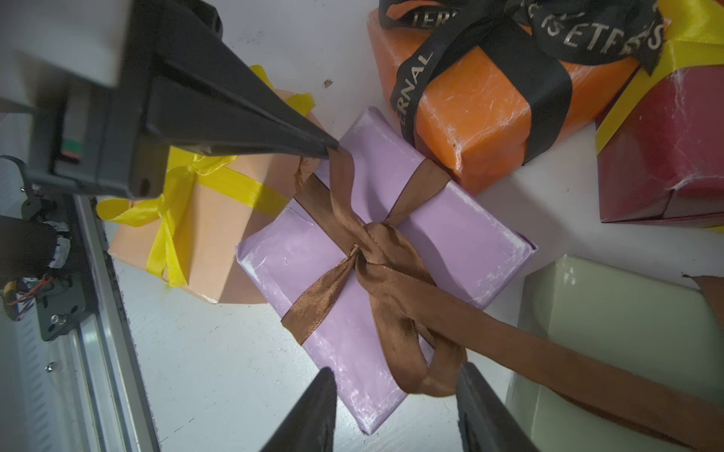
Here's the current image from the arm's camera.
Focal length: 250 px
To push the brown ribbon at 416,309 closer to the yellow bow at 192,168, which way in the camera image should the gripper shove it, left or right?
Left
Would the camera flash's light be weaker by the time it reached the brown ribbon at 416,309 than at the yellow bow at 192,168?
No
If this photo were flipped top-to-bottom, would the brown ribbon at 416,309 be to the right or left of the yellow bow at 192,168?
Right
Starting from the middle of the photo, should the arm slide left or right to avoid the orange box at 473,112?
Left
